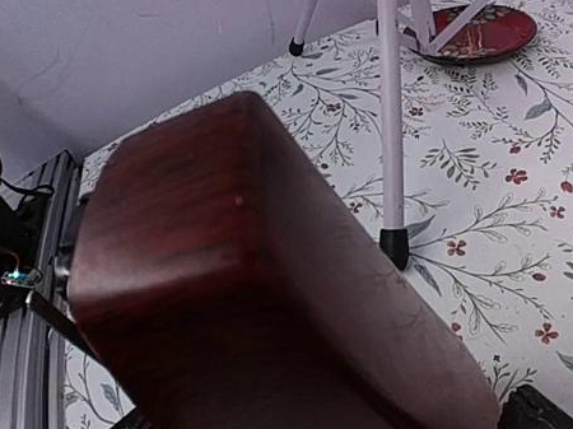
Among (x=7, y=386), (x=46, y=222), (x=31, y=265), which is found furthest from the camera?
(x=46, y=222)

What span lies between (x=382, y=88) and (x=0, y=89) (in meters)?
0.578

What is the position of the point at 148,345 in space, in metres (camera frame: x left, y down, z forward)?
(0.016, 0.015, 0.046)

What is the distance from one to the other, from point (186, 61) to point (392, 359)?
24.66 inches

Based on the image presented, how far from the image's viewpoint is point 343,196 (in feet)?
1.101

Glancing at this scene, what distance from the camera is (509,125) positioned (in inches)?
12.84

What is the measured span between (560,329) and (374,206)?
16.1 centimetres

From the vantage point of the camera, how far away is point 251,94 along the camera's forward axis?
63mm

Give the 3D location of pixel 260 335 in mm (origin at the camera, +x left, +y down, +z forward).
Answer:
(3, 13, 45)

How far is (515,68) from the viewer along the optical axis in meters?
0.382

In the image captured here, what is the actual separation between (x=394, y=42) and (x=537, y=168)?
0.476 ft

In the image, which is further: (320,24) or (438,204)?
(320,24)

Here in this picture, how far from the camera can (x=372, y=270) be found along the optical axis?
79 millimetres

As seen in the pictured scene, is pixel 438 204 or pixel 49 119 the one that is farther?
pixel 49 119

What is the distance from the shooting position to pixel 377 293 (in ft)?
0.244

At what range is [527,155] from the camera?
0.295 metres

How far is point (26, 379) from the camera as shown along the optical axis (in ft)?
1.026
